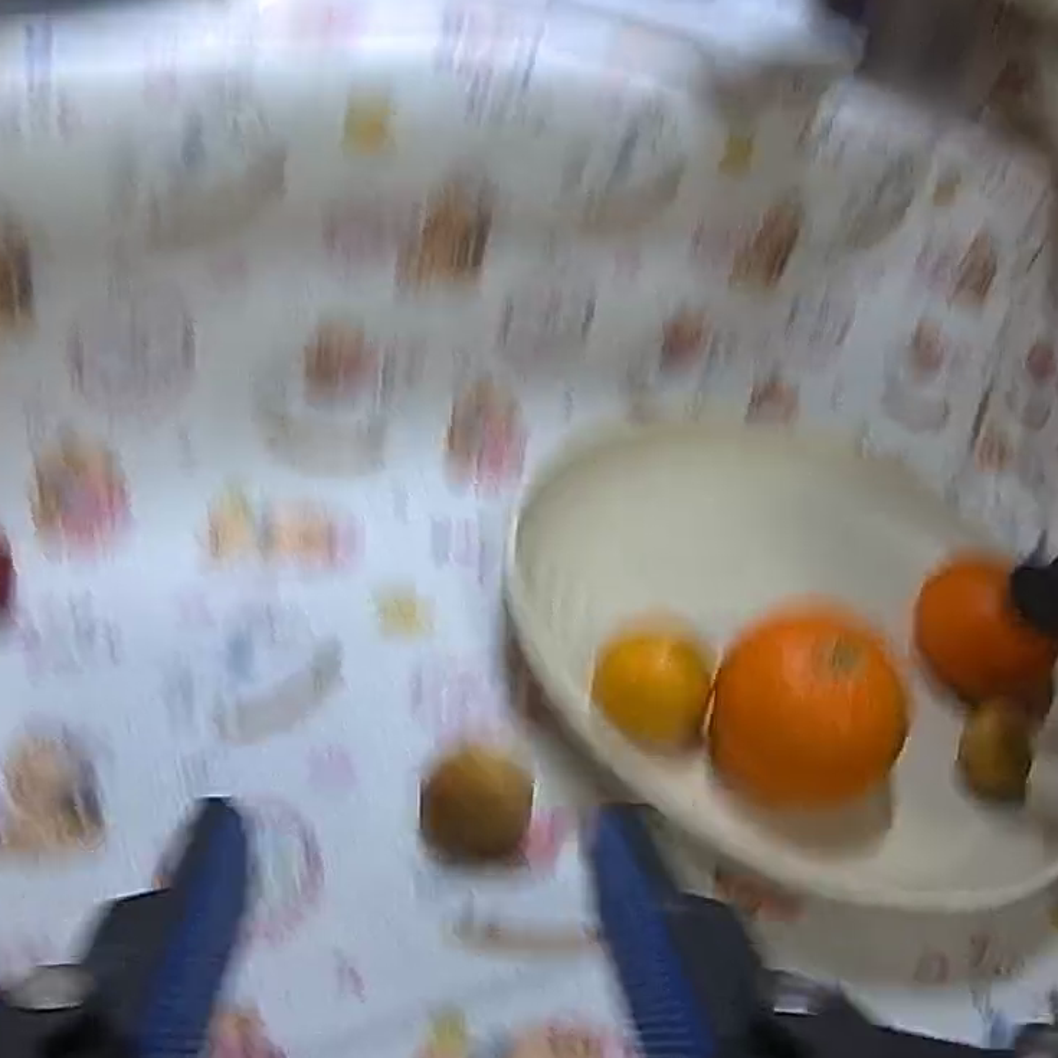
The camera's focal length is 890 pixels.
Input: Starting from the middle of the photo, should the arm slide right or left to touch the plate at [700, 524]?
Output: right
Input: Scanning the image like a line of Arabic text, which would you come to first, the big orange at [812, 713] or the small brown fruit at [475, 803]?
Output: the big orange
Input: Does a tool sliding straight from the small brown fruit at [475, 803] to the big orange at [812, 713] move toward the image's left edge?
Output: no
